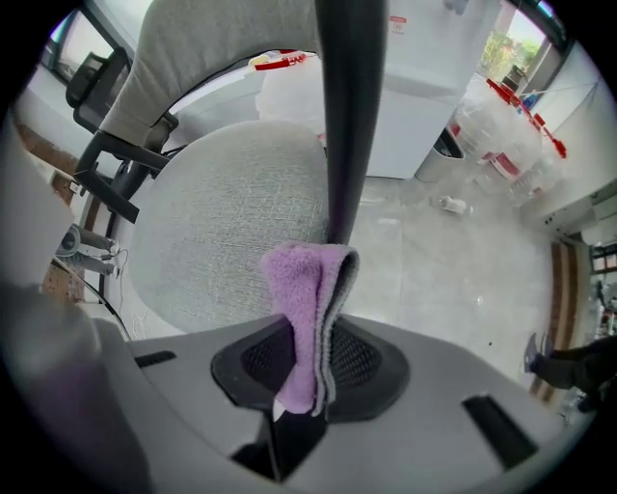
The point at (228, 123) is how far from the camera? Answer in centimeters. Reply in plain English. The camera sees the point at (228, 123) at a depth of 66.8 cm.
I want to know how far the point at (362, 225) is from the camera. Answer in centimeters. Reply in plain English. In this image, the depth of the point at (362, 225) is roughly 55.9 cm.
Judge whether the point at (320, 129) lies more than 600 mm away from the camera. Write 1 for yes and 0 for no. 0
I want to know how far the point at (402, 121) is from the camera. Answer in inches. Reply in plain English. From where the picture was taken, the point at (402, 121) is about 12.7 in away.
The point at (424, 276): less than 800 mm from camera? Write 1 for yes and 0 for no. 1
